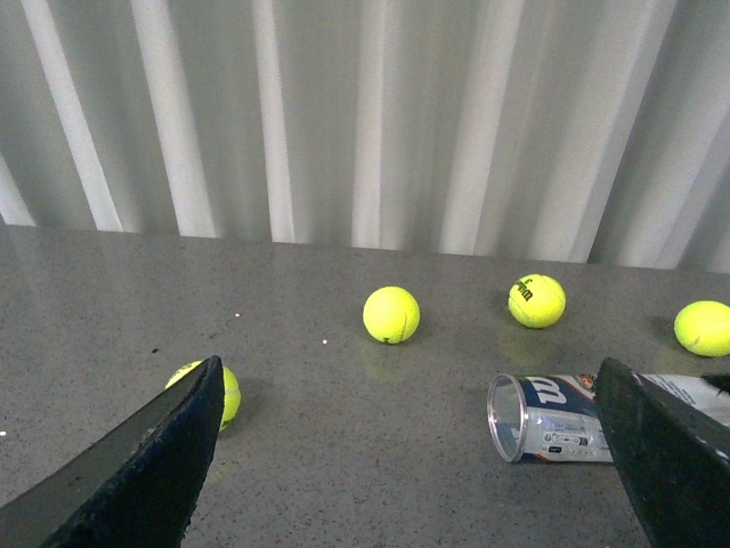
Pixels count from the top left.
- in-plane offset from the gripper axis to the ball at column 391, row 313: 2 centimetres to the right and 22 centimetres down.
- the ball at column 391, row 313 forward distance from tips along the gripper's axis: 36 centimetres.
